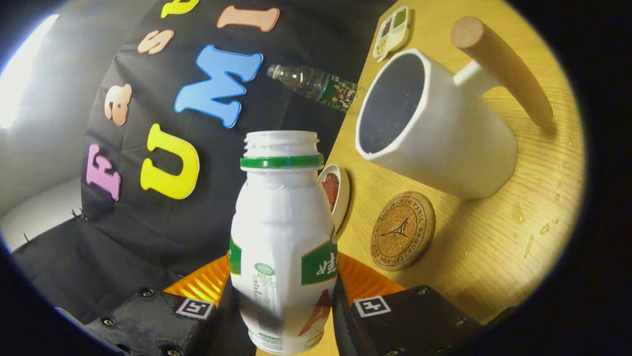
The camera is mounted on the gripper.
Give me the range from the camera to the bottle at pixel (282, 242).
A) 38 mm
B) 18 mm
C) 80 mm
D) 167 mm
C
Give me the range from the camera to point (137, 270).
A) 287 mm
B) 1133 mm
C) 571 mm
C
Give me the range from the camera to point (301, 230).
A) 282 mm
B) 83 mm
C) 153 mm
B
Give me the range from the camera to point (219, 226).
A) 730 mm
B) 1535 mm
A
